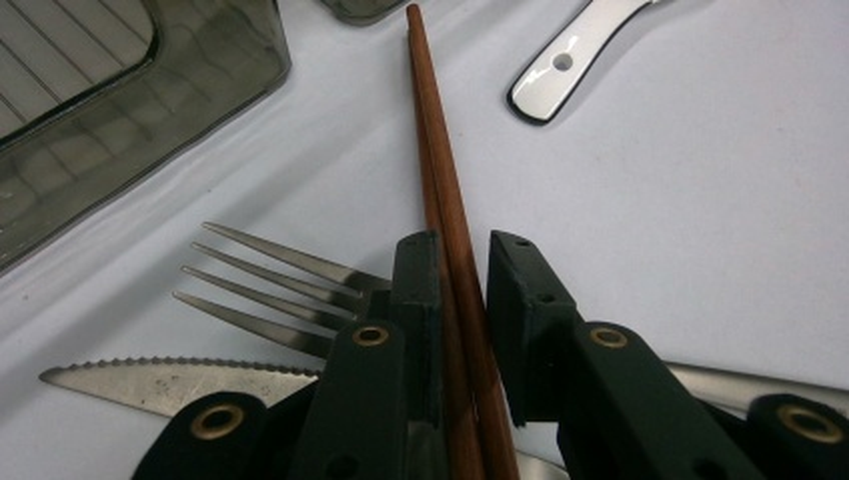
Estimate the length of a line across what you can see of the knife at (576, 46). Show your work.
Physical span ≈ 1.4 cm
Endpoints: (561, 32), (592, 61)
Apparent span = sqrt((592 - 561)^2 + (61 - 32)^2) = 42 px
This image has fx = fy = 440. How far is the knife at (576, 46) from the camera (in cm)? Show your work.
Depth = focal length * physical span / apparent span = 440 * 1.4 / 42 = 14.7 cm
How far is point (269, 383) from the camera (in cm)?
10.3
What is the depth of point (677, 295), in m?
0.124
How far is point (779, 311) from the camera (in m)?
0.125
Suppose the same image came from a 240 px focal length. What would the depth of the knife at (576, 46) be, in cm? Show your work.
Depth = focal length * physical span / apparent span = 240 * 1.4 / 42 = 8.0 cm
